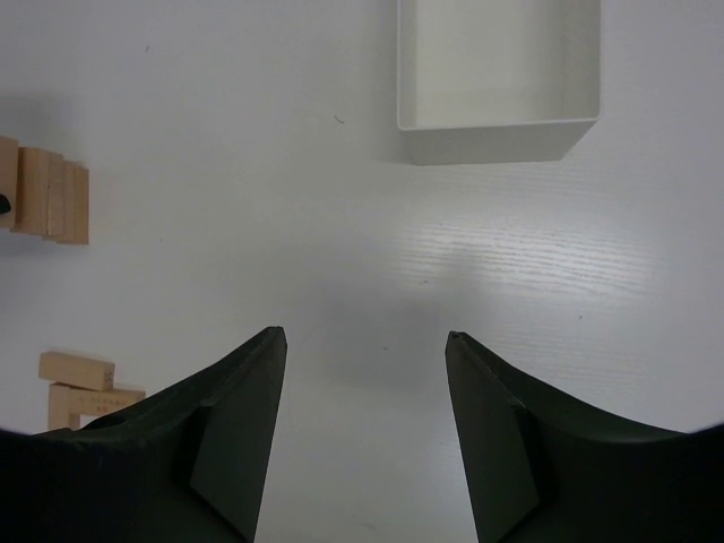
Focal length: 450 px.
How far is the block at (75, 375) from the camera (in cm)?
43.5
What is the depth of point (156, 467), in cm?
6.1
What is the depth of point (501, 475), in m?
0.09
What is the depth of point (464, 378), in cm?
11.9
